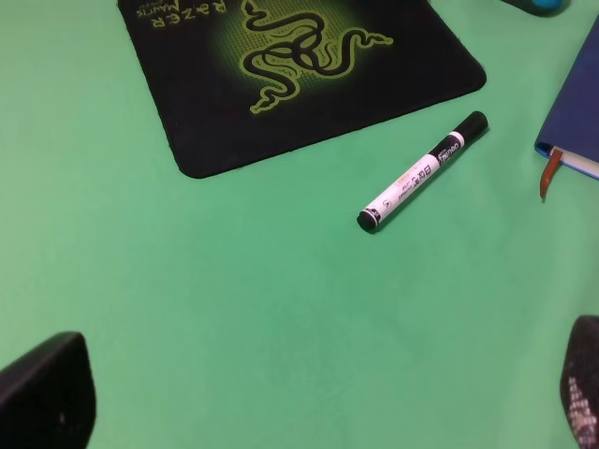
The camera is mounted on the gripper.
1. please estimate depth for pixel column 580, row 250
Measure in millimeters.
411 mm
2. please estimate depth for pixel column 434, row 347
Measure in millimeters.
370 mm
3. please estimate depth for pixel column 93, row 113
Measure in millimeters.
478 mm
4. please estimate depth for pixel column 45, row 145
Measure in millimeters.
459 mm
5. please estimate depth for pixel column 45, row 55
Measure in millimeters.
514 mm
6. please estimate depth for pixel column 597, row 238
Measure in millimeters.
416 mm
